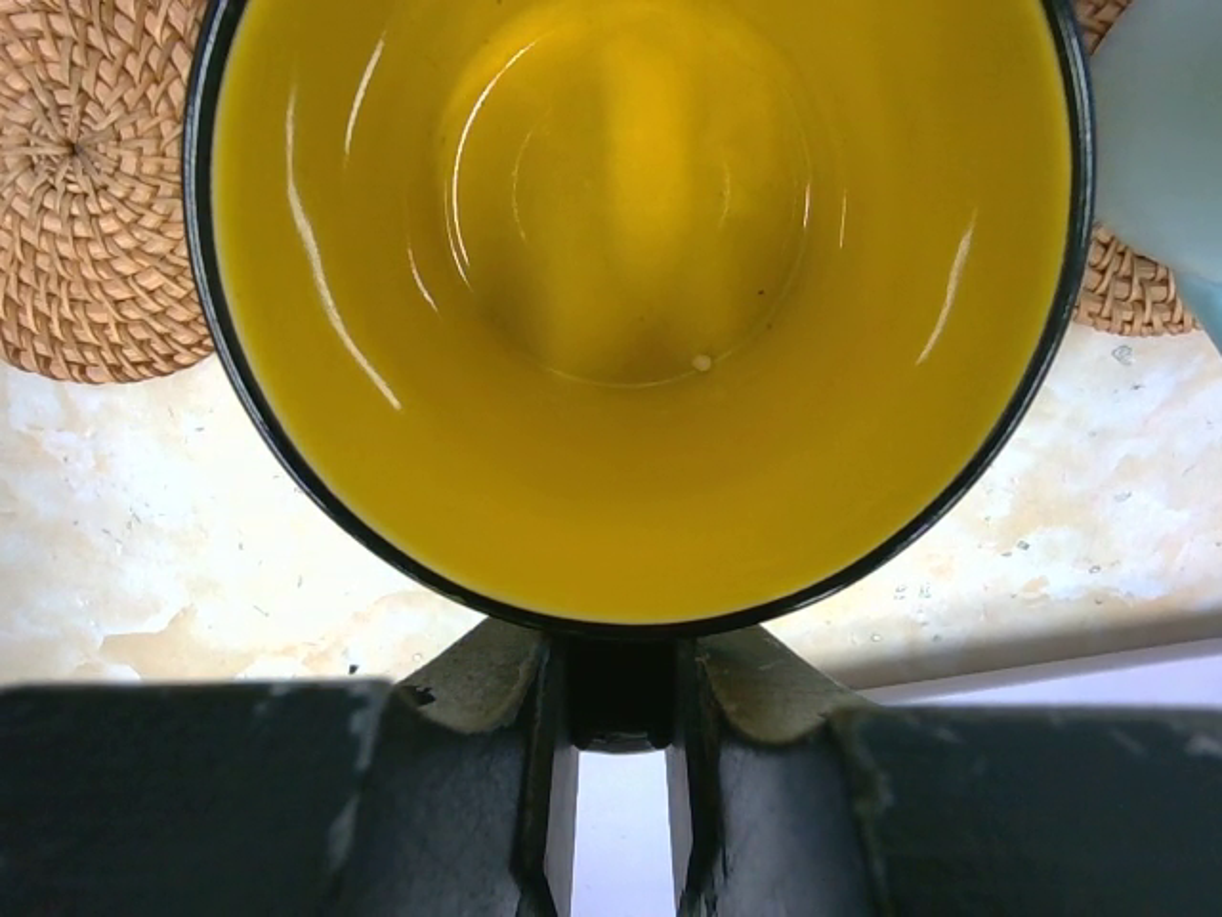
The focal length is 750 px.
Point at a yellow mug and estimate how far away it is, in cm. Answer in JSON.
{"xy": [634, 310], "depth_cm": 15.4}
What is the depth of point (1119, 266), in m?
0.175
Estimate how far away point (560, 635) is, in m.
0.097
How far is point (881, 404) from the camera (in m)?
0.101
